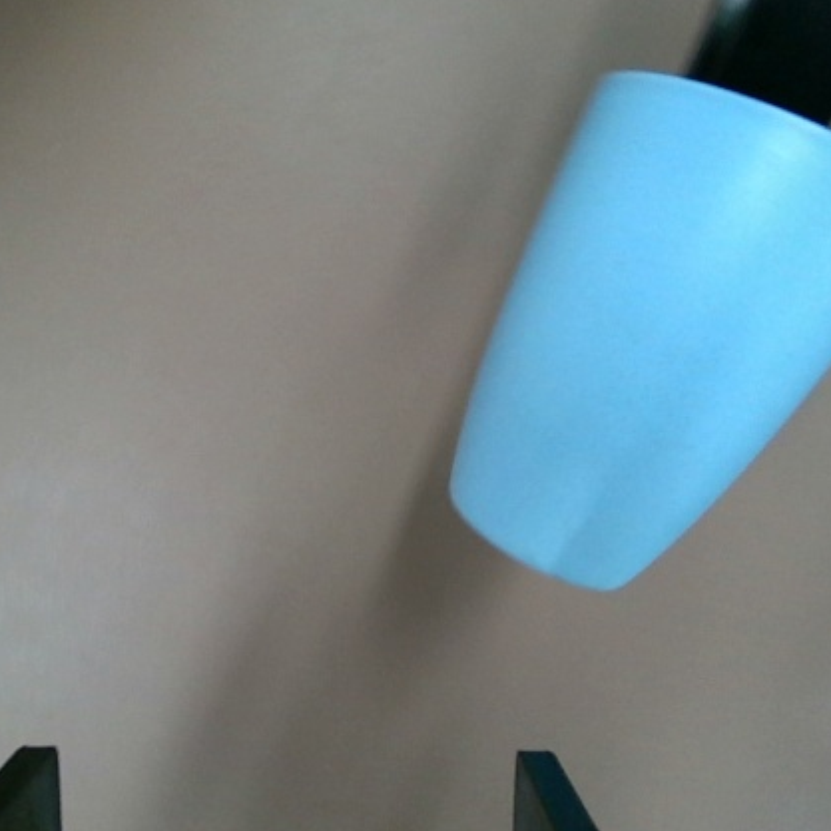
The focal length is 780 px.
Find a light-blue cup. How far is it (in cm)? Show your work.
Position in the image: (720, 240)
Opposite edges: (558, 577), (790, 114)
Apparent size = sqrt((790 - 558)^2 + (577 - 114)^2) = 518 px
Physical size ≈ 16.0 cm
Distance from the camera = focal length * physical size / apparent size = 780 * 16.0 / 518 = 24.1 cm
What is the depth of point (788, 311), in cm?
23.2
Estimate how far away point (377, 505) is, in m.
0.516
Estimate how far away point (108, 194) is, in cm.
50.6
